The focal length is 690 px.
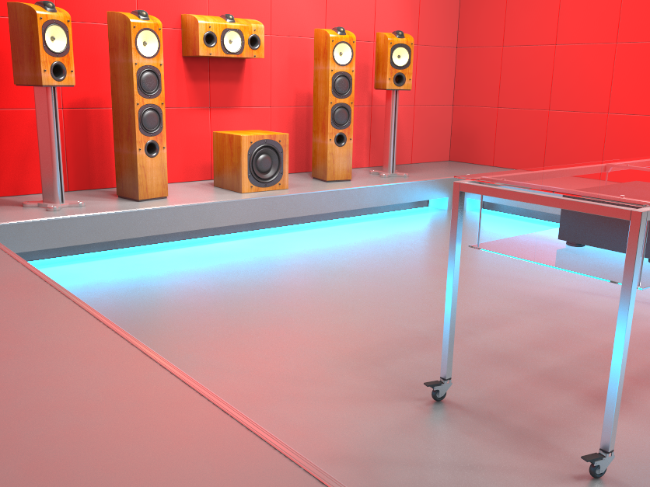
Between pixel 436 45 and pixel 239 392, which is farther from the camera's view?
pixel 436 45

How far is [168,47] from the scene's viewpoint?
447 cm

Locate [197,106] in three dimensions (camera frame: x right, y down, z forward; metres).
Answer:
(-0.86, -0.93, 4.68)

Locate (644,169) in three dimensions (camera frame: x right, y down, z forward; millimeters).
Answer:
(1019, -235, 2208)

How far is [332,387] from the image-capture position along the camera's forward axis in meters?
2.18

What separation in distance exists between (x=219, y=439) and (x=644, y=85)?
15.0 ft

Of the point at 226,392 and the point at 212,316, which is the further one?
the point at 212,316

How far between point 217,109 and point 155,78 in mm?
915

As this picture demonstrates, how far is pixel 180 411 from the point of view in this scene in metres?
1.47

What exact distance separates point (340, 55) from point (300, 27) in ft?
1.78

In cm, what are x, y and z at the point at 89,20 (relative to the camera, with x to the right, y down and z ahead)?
(-141, -133, 413)

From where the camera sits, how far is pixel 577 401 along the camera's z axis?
212 cm

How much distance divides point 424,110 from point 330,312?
3.58 m

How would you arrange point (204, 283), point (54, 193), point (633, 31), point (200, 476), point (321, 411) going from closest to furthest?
1. point (200, 476)
2. point (321, 411)
3. point (204, 283)
4. point (54, 193)
5. point (633, 31)

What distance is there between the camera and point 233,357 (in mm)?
2399

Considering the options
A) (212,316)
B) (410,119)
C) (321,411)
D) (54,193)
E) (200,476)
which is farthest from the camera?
(410,119)

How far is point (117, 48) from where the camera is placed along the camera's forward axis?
3.84 m

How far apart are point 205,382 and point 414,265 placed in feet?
5.72

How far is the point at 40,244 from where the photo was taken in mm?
3412

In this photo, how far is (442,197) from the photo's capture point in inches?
206

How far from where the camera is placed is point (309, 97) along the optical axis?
5254mm

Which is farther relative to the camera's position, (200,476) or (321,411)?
(321,411)

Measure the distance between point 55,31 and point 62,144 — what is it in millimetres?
835
